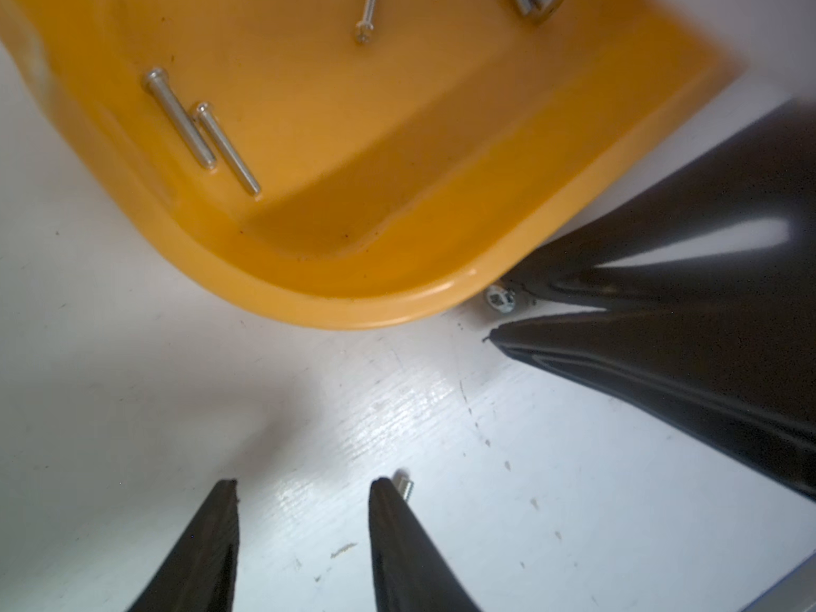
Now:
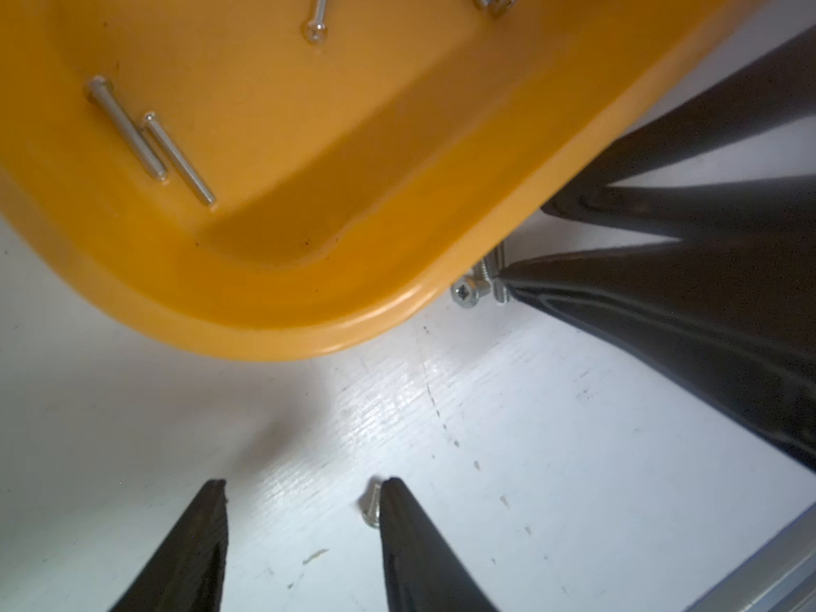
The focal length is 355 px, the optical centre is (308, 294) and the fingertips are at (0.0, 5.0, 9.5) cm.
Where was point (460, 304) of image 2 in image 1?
[493, 307]
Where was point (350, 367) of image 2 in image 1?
[385, 360]
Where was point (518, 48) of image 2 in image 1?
[557, 55]
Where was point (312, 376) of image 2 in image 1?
[348, 367]
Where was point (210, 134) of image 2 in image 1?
[258, 127]
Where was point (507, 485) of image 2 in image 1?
[537, 487]
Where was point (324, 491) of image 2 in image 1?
[354, 484]
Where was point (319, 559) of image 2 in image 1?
[347, 553]
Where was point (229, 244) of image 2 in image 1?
[271, 233]
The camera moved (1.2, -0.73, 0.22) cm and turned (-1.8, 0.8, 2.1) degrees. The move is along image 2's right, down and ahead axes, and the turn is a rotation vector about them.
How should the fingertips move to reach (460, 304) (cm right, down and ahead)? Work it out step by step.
In image 1: (493, 307)
Lens distortion: small
Corrected for the turn = (493, 307) rotated by (1.8, -0.8, -2.1) degrees = (487, 289)
Parallax in x = 487 − 460 = 27 px
Pixels from centre = 487 − 308 = 179 px
Depth = (focal length × move right − pixels from centre × move ahead) ÷ parallax = (355 × 1.2 − 179 × 0.22) ÷ 27 = (426 − 39.38) ÷ 27 = 386.62 ÷ 27 = 14.3 cm
Right of the camera = (x − centre x) × depth ÷ focal length = (460 − 308) × 14.3 ÷ 355 = 6.1 cm
Down from the camera = (y − centre y) × depth ÷ focal length = (304 − 294) × 14.3 ÷ 355 = 0.4 cm
From the fingertips = (right, down, depth) − fingertips = (6.1, 0.4, 14.3) − (0.0, 5.0, 9.5) = (6.1, -4.6, 4.8) cm
Is that point where the fingertips would close? no
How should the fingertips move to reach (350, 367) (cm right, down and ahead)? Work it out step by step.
In image 1: (385, 360)
Lens distortion: small
Corrected for the turn = (385, 360) rotated by (1.8, -0.8, -2.1) degrees = (382, 346)
Parallax in x = 382 − 350 = 32 px
Pixels from centre = 382 − 308 = 74 px
Depth = (focal length × move right − pixels from centre × move ahead) ÷ parallax = (355 × 1.2 − 74 × 0.22) ÷ 32 = (426 − 16.28) ÷ 32 = 409.72 ÷ 32 = 12.8 cm
Right of the camera = (x − centre x) × depth ÷ focal length = (350 − 308) × 12.8 ÷ 355 = 1.5 cm
Down from the camera = (y − centre y) × depth ÷ focal length = (367 − 294) × 12.8 ÷ 355 = 2.6 cm
From the fingertips = (right, down, depth) − fingertips = (1.5, 2.6, 12.8) − (0.0, 5.0, 9.5) = (1.5, -2.4, 3.3) cm
Is that point where the fingertips would close? no
